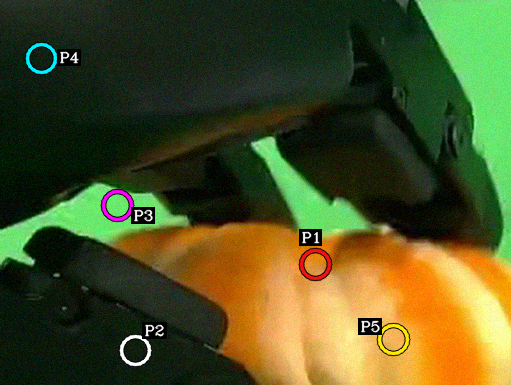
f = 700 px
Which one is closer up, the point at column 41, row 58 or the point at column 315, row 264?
The point at column 41, row 58

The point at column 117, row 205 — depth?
29.8 cm

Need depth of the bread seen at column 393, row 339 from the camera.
12.5 cm

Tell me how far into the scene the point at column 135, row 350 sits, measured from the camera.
8.9 cm

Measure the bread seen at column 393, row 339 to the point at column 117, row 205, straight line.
19.2 cm

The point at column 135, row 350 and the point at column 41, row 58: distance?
3.9 cm

